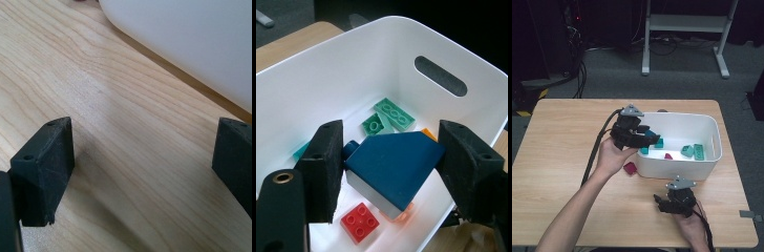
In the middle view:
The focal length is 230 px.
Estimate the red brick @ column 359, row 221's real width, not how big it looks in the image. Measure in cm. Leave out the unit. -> 3.3
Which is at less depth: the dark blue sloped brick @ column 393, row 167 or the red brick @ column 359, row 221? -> dark blue sloped brick
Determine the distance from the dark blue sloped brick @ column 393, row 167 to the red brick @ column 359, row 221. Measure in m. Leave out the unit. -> 0.187
